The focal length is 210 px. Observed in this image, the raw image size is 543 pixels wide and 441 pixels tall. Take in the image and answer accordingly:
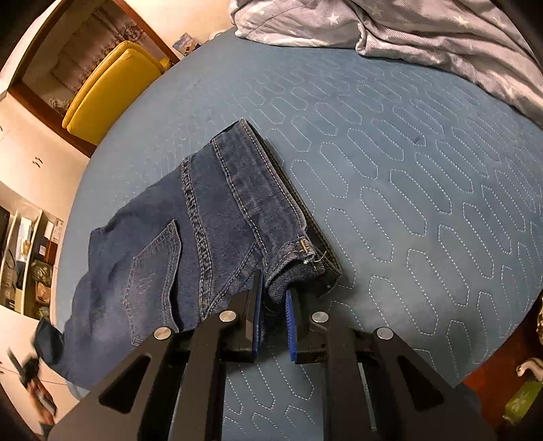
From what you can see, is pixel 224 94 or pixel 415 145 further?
pixel 224 94

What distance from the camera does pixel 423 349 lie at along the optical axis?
0.093 meters

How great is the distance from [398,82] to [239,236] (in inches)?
11.05

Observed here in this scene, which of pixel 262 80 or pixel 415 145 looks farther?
pixel 262 80

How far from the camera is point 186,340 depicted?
67 millimetres

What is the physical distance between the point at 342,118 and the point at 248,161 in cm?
11.7

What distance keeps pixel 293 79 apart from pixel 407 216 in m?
0.280

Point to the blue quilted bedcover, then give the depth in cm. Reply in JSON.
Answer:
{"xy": [390, 176], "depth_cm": 15.4}

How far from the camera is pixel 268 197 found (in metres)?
0.162

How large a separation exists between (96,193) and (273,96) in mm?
675

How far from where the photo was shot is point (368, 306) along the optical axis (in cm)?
12.4

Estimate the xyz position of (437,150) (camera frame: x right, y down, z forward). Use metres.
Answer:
(0.155, -0.069, 0.142)

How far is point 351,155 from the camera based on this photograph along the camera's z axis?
178 millimetres

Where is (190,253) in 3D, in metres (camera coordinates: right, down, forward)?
(-0.076, 0.028, 0.179)

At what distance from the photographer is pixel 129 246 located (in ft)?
0.781

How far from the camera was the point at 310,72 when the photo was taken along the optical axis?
0.900ft

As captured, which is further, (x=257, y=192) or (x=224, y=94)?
(x=224, y=94)

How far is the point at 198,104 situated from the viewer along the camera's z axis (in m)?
0.390
